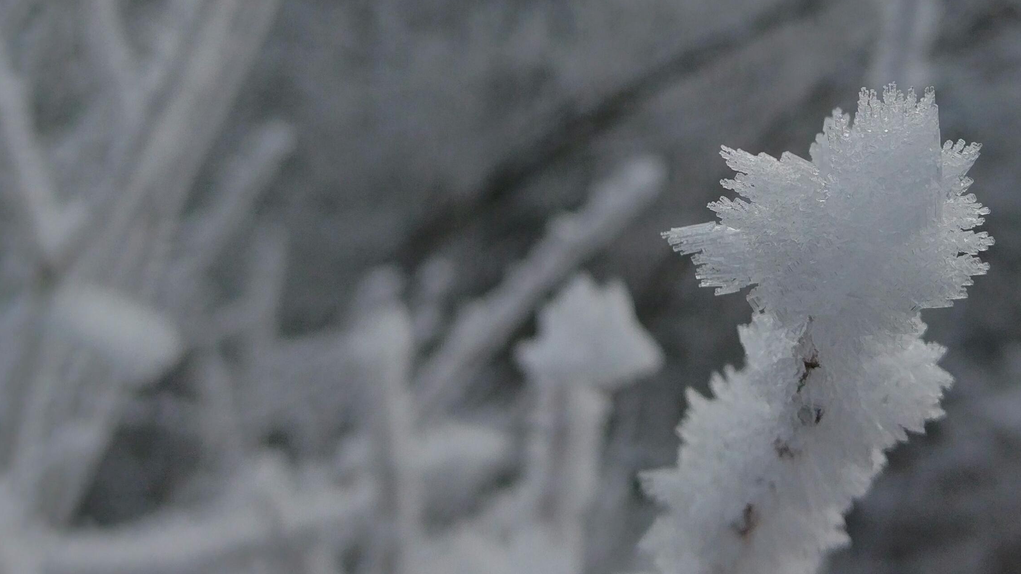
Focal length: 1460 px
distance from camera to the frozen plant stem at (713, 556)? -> 99 millimeters.
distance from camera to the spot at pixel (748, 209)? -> 79 millimeters.
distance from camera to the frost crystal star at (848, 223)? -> 80 millimeters.
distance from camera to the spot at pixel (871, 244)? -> 80 millimeters.
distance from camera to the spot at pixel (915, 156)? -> 79 millimeters.
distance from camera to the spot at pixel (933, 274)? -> 79 millimeters.
